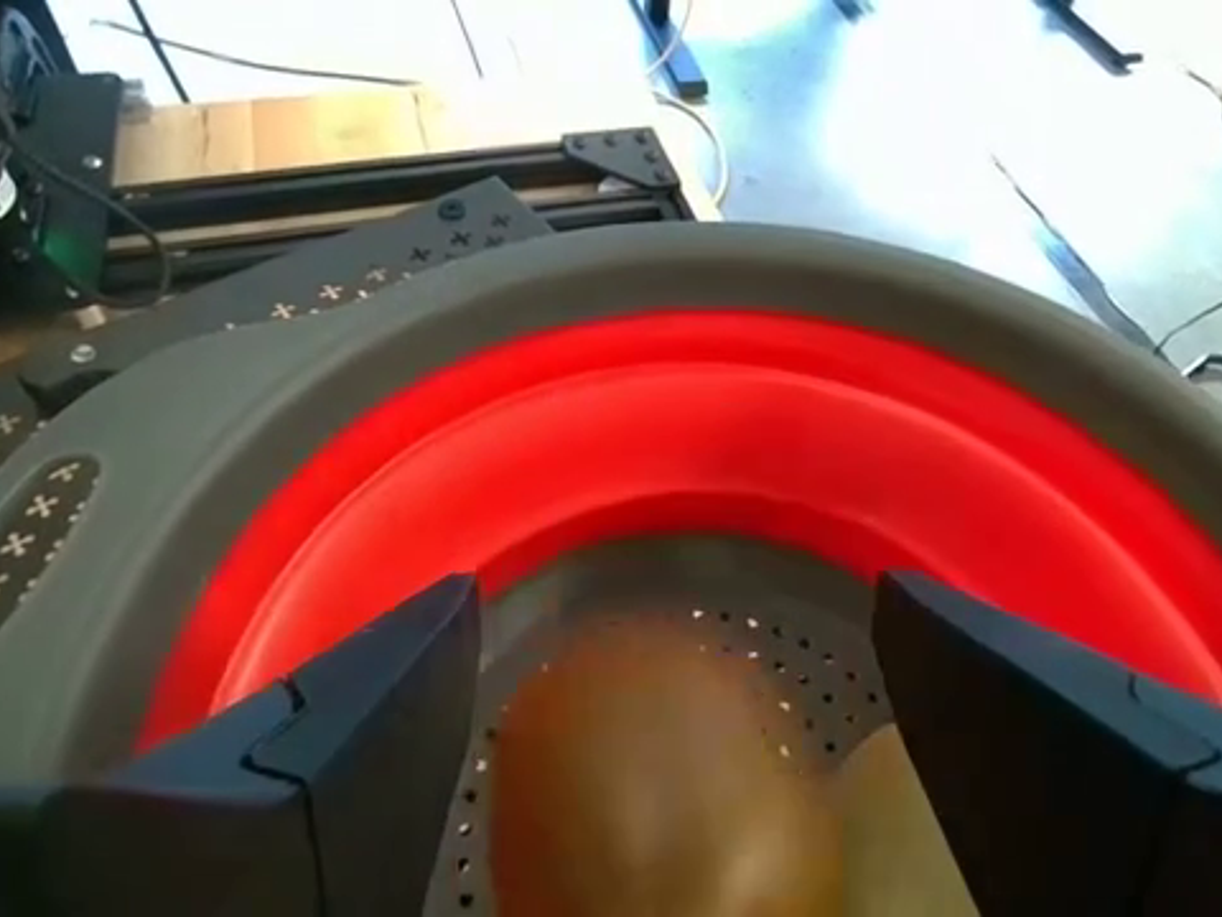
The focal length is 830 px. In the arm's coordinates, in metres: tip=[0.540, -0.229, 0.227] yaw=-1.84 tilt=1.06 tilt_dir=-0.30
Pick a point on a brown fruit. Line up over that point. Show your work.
Brown fruit: at (663, 818)
Where the gripper would land: (672, 687)
Gap right in the picture ≈ -0.003 m
Gap up in the picture ≈ -0.020 m
Picture right, in the arm's axes = (cos(yaw), sin(yaw)) = (cos(-1.84), sin(-1.84)) = (-0.266, -0.964)
Picture up, in the arm's axes = (-sin(yaw), cos(yaw)) = (0.964, -0.266)
Move = gap right × picture right + gap up × picture up = -0.003 × (-0.266, -0.964) + (-0.020) × (0.964, -0.266) = (-0.018, 0.008) m
Target = tip + move = (0.540, -0.229) + (-0.018, 0.008) = (0.522, -0.221) m
Distance to move = √((-0.018)² + 0.008²) = 0.01970 m
Lined up already (within 0.02 m)? 0.01970 < 0.02, so yes
